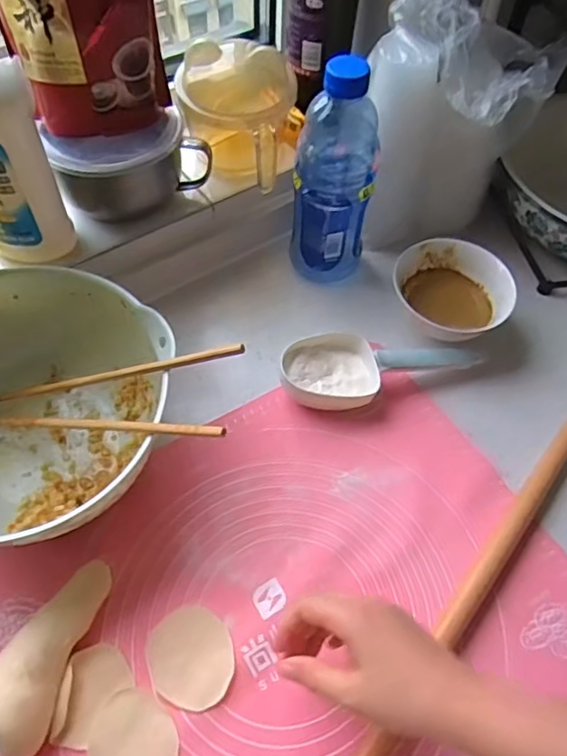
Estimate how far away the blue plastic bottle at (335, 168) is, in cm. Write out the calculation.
Edges: (353, 55), (318, 282)
Real size ≈ 24.3 cm
Size in pixels = √((353 - 318)² + (282 - 55)²) = 230 px
Focal length ≈ 580 px
Depth = focal length · real size / size in pixels = 580 · 24.3 / 230 = 61.3 cm
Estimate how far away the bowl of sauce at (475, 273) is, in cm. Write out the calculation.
Edges: (394, 289), (517, 289)
Real size ≈ 13.5 cm
Size in pixels = 517 - 394 = 123 px
Depth = focal length · real size / size in pixels = 580 · 13.5 / 123 = 63.7 cm
